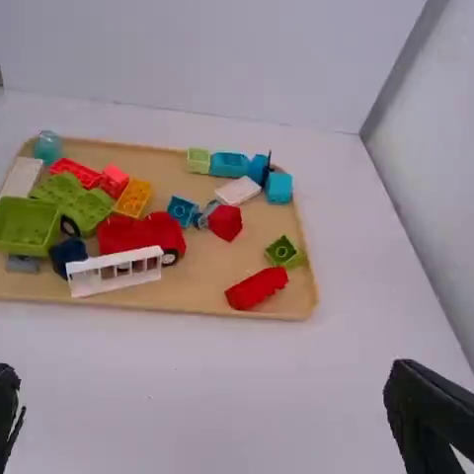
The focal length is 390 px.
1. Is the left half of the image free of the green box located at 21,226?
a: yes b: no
b
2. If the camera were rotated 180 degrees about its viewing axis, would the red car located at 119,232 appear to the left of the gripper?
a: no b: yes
a
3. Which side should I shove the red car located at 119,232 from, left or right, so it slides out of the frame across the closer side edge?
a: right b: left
a
